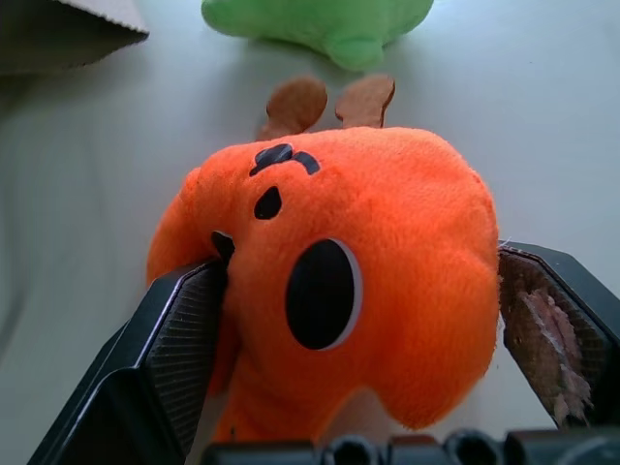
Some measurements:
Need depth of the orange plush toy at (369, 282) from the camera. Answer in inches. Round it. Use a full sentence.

Seen from the camera, the orange plush toy at (369, 282) lies at a depth of 3 in.

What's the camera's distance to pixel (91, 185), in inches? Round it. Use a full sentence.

The estimated depth of pixel (91, 185) from the camera is 5 in.

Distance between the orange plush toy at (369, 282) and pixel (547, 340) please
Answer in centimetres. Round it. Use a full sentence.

The distance separating the orange plush toy at (369, 282) and pixel (547, 340) is roughly 4 cm.

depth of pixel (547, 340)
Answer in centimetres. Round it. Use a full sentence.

The camera sees pixel (547, 340) at a depth of 7 cm.

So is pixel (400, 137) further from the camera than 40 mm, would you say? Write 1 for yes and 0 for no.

1

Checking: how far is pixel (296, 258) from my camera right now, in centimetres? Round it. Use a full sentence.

The distance between the lens and pixel (296, 258) is 8 cm.

